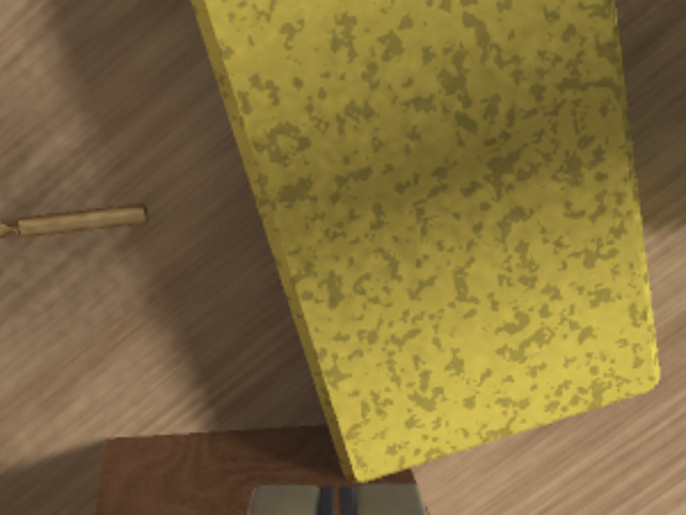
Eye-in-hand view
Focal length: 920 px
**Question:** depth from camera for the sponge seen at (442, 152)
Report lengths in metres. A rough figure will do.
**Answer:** 0.15m

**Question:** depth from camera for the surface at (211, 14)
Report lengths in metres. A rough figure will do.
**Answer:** 0.14m

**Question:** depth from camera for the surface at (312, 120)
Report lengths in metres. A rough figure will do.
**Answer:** 0.15m

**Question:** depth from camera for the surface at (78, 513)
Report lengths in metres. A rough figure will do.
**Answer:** 0.20m

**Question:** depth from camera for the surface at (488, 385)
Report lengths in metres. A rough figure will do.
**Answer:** 0.17m

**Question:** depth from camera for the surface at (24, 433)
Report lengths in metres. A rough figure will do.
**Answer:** 0.19m

